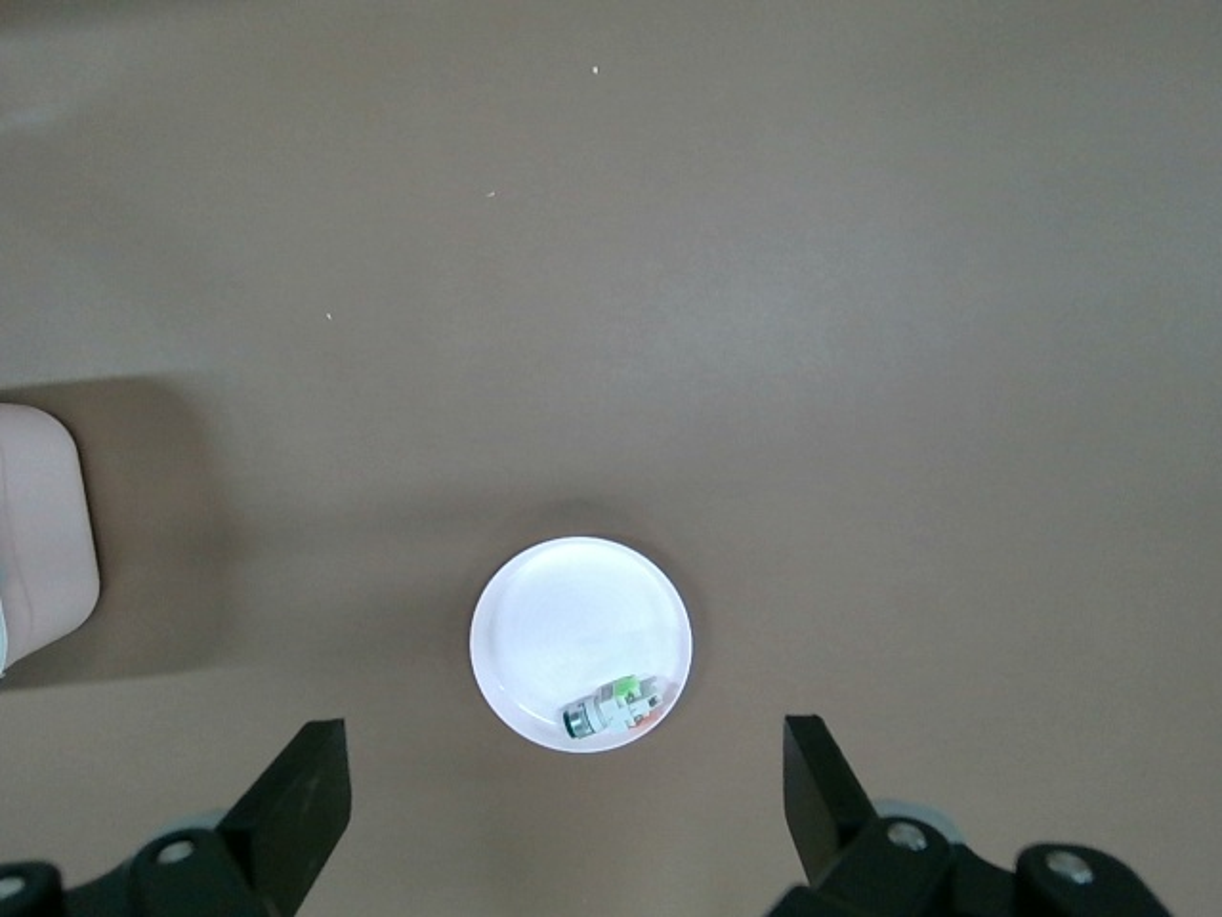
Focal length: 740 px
The pink plate has a width of 7.2 inches.
